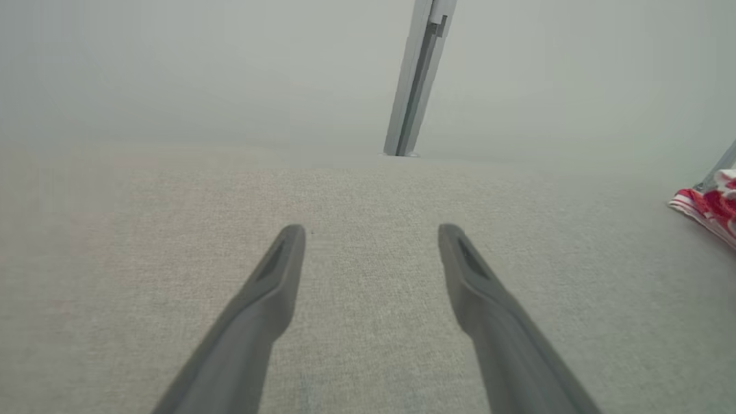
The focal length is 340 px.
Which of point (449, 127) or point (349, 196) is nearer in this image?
point (349, 196)

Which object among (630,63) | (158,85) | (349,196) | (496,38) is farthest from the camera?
(630,63)

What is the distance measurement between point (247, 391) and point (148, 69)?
2.026 ft

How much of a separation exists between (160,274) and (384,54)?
53.0 centimetres

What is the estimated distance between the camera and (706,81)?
0.761m

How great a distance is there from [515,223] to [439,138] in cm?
46.0

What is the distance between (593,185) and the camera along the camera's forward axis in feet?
1.347

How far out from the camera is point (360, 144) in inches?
26.80

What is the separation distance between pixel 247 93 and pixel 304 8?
16.7 centimetres

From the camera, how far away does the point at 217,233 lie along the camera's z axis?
219mm

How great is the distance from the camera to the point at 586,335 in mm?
194

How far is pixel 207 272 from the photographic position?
19.0 centimetres

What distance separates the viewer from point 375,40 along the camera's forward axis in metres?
0.575

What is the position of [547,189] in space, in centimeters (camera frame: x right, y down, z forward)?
(20.2, -2.0, 37.1)

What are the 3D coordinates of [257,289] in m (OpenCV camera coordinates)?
(-0.025, 0.019, 0.076)

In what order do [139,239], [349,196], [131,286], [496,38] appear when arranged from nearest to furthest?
[131,286] → [139,239] → [349,196] → [496,38]

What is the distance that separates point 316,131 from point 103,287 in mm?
513

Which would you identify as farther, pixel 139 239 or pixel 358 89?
pixel 358 89

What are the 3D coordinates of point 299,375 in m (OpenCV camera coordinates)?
(-0.031, 0.076, 0.150)

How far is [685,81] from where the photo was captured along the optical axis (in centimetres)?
75.0

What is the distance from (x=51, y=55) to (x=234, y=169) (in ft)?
1.460

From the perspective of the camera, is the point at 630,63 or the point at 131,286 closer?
the point at 131,286

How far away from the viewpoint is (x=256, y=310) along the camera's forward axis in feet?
0.234
